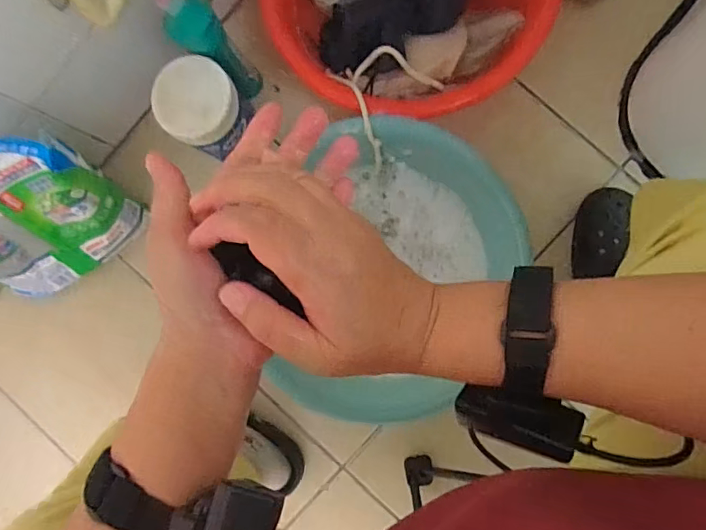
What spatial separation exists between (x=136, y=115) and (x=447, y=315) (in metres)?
0.72

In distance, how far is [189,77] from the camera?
2.091 feet

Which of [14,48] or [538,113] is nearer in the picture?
[14,48]

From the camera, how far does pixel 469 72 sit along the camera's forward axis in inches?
27.68

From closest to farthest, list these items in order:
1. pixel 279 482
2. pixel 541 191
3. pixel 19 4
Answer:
pixel 19 4 < pixel 279 482 < pixel 541 191

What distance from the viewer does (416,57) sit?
2.281 ft

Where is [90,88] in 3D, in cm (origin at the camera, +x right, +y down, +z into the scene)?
(-36.1, -24.2, 69.7)

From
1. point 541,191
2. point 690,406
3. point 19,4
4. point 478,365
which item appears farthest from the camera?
point 541,191

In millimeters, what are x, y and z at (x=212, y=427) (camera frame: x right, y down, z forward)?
(-77, 88, 270)

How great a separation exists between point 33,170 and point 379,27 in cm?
47.7

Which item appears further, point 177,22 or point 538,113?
point 538,113

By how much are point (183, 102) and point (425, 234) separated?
1.210ft

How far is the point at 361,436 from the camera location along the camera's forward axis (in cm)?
77.8

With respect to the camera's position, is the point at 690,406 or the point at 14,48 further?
the point at 14,48

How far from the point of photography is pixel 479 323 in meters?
0.27

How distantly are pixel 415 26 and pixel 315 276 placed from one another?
0.54m

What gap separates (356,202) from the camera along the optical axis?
0.74 meters

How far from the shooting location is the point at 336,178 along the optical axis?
12.58 inches

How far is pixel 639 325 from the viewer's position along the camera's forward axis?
237 millimetres

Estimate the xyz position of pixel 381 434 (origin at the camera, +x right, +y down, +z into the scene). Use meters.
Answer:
(0.044, 0.266, 0.774)

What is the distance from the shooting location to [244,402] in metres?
0.28

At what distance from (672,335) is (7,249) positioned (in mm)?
788

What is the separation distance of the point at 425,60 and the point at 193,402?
58.6 centimetres
